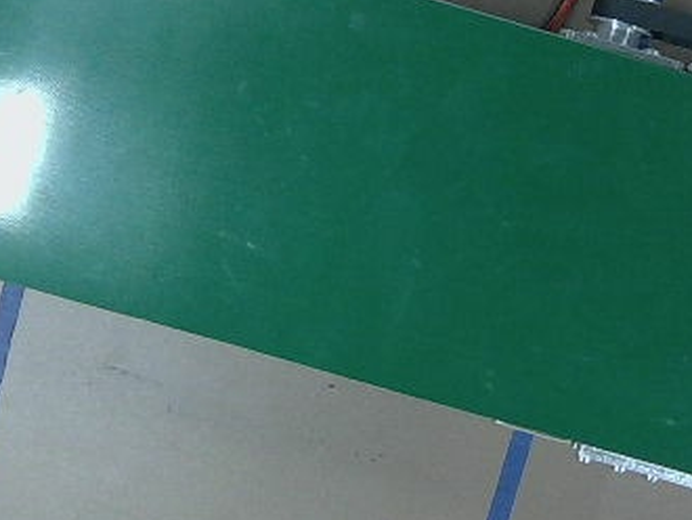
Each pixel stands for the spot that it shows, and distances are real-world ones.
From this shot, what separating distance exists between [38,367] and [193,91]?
6.64 inches

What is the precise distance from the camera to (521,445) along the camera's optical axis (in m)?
0.451

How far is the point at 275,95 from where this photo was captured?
1.234ft

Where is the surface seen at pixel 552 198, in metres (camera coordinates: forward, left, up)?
(0.368, -0.080, 0.024)

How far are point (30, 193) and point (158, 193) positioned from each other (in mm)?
49

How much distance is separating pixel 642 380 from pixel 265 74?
18.9 centimetres

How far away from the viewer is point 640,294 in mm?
369

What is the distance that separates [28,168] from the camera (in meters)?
0.391

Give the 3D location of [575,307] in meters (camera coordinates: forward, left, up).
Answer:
(0.373, -0.090, -0.019)

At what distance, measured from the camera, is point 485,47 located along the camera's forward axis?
0.364 metres

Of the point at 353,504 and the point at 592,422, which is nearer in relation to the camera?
the point at 592,422

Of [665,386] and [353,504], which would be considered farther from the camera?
[353,504]

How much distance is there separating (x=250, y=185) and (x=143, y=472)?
6.60 inches

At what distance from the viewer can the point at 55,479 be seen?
478 millimetres

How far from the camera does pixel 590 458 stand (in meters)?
0.390

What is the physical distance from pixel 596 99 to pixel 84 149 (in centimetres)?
19.8

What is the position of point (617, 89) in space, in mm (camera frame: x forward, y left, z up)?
(359, -103, 65)

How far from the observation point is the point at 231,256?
38.6cm

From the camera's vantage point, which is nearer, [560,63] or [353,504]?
[560,63]

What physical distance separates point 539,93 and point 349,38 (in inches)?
2.98

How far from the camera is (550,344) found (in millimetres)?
376
